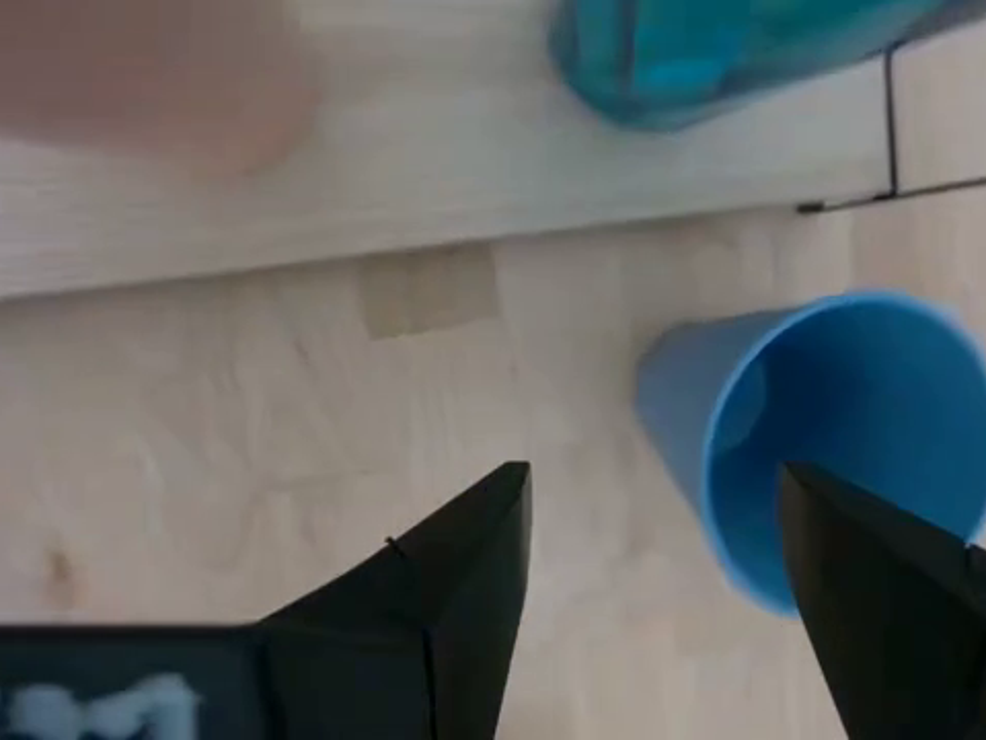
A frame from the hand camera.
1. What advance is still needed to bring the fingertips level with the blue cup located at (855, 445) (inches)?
3.6in more.
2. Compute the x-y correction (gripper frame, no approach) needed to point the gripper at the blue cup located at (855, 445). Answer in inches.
The gripper should go 2.9in right and 1.5in down.
